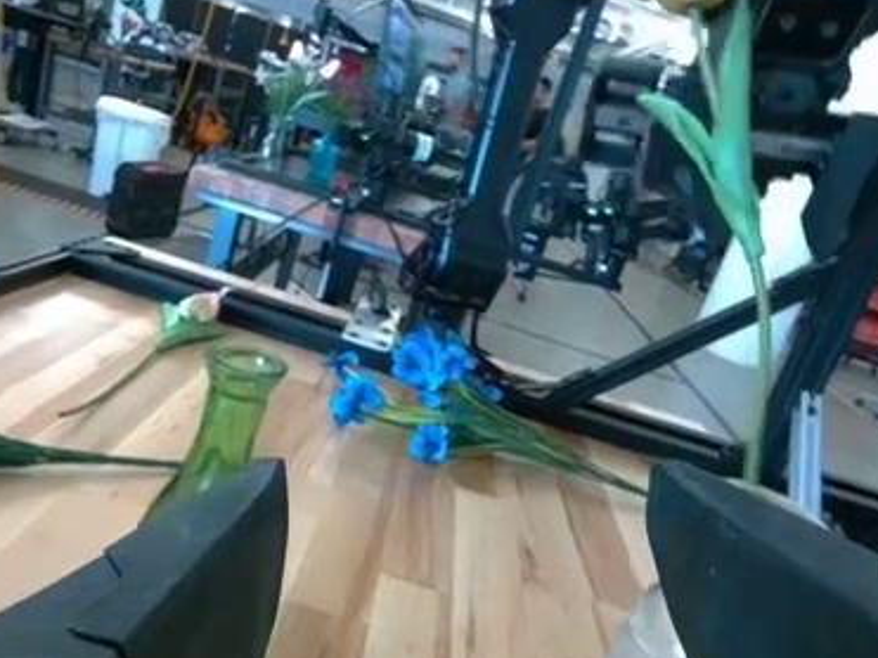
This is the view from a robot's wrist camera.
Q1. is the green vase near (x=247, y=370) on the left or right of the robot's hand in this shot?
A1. left

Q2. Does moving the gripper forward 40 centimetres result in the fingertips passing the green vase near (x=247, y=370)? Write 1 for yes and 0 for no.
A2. 1

